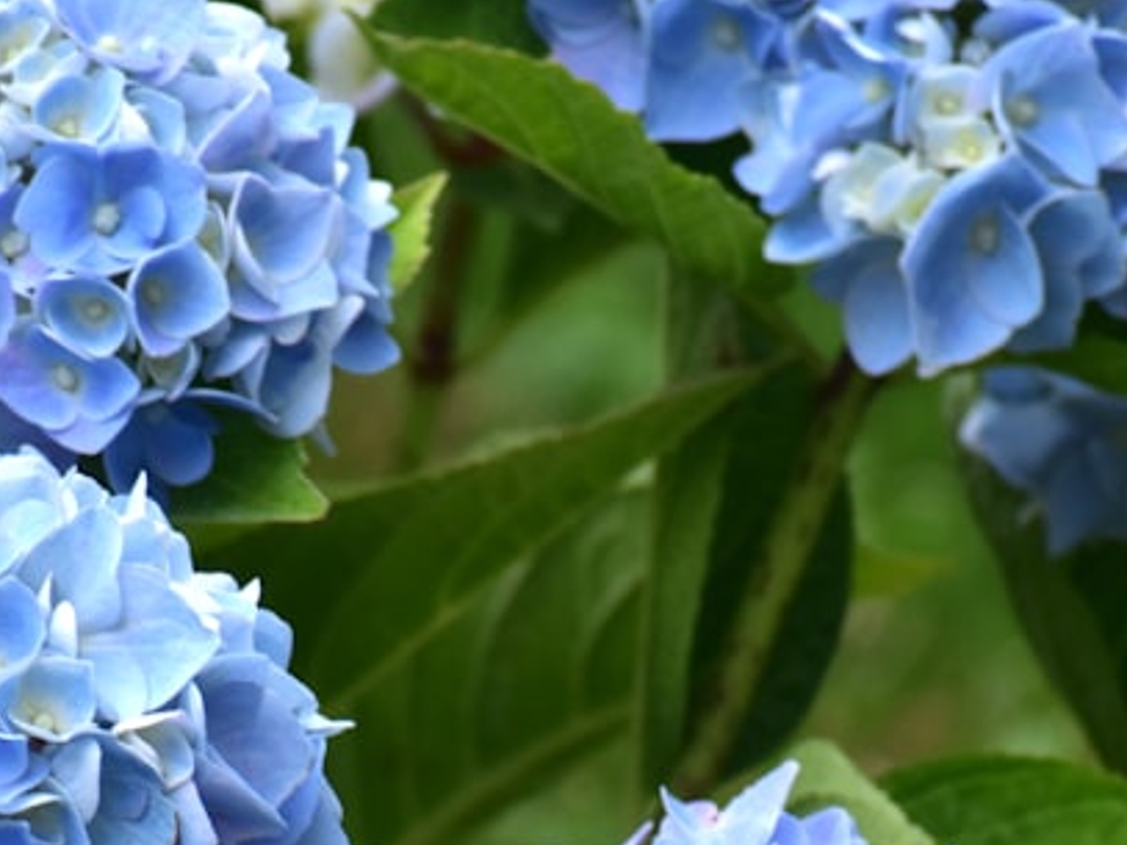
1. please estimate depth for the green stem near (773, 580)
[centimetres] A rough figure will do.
117
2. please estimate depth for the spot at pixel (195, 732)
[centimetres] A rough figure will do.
88
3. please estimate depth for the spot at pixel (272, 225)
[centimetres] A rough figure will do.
99
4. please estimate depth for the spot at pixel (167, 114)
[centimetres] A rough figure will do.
98
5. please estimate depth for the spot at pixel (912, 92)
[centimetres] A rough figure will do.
106
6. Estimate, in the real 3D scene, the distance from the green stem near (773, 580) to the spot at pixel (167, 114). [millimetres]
234
